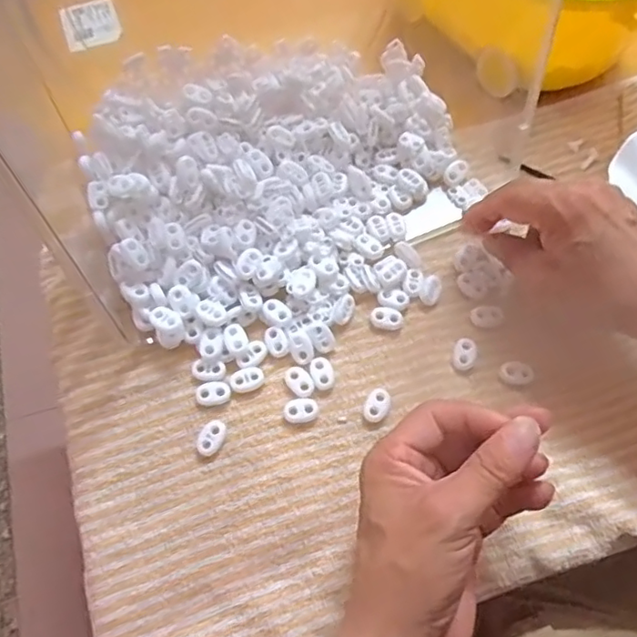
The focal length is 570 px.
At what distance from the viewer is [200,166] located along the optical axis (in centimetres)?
39.4

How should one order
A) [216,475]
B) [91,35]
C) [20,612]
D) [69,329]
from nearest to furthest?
[216,475], [69,329], [91,35], [20,612]

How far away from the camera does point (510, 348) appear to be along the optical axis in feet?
1.271

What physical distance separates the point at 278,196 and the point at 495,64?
21.3 cm

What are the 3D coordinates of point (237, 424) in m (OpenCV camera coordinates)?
(-0.052, 0.068, 0.366)

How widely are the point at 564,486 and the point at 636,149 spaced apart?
10.18 inches

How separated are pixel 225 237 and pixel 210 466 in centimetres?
15.0

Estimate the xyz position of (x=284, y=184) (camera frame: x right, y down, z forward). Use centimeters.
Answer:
(-2.4, -9.6, 40.5)

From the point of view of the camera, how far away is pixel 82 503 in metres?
0.349

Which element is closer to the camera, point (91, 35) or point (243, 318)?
point (243, 318)

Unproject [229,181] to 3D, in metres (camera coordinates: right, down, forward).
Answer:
(-0.061, -0.095, 0.394)

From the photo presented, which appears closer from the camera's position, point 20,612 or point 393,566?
point 393,566

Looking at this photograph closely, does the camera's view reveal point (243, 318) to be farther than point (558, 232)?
Yes

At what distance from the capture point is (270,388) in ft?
1.240

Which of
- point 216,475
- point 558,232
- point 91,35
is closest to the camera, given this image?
point 558,232

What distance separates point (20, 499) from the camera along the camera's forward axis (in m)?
0.849

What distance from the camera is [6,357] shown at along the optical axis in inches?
37.11

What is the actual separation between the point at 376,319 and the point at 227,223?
0.122 meters

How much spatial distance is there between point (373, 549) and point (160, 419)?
17.1cm

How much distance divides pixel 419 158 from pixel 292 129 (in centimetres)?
9.7

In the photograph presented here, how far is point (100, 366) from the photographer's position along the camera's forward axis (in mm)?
384

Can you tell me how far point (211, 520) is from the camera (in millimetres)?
345

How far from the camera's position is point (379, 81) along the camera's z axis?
0.439 meters
